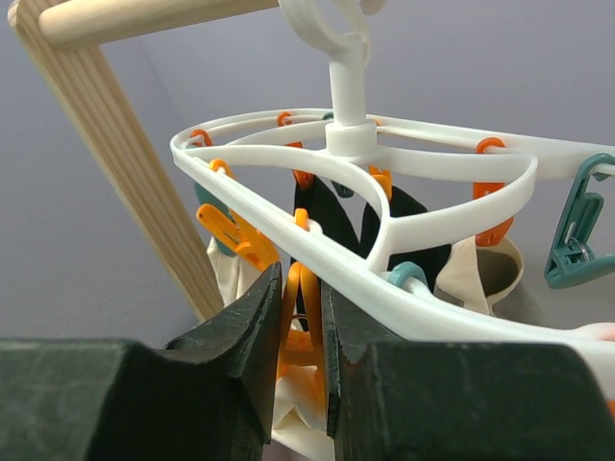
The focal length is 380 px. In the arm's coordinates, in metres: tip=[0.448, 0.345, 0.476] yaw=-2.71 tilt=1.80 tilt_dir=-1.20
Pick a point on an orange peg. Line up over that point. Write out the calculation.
Orange peg: at (309, 288)
Going straight down, the gripper lands at: (301, 275)
Gap right in the image ≈ 0.007 m
Gap up in the image ≈ -0.016 m
Image right, in the arm's axes = (cos(yaw), sin(yaw)) = (cos(-2.71), sin(-2.71)) = (-0.908, -0.418)
Image up, in the arm's axes = (-sin(yaw), cos(yaw)) = (0.418, -0.908)
Move = gap right × image right + gap up × image up = 0.007 × (-0.908, -0.418) + (-0.016) × (0.418, -0.908) = (-0.013, 0.012) m
Goal = tip + move = (0.448, 0.345) + (-0.013, 0.012) = (0.435, 0.357) m
Length of the move = √((-0.013)² + 0.012²) = 0.018 m
Lined up already (within 0.02 m)? 0.018 < 0.02, so yes
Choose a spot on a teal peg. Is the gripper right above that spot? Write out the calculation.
Teal peg: at (577, 230)
Going straight down, the gripper lands at: (301, 275)
Gap right in the image ≈ 0.131 m
Gap up in the image ≈ 0.044 m
Image right, in the arm's axes = (cos(yaw), sin(yaw)) = (cos(-2.71), sin(-2.71)) = (-0.908, -0.418)
Image up, in the arm's axes = (-sin(yaw), cos(yaw)) = (0.418, -0.908)
Move = gap right × image right + gap up × image up = 0.131 × (-0.908, -0.418) + 0.044 × (0.418, -0.908) = (-0.101, -0.095) m
Goal = tip + move = (0.448, 0.345) + (-0.101, -0.095) = (0.347, 0.250) m
Length of the move = √((-0.101)² + (-0.095)²) = 0.139 m
Lined up (within 0.02 m)? 0.139 ≥ 0.02, so no
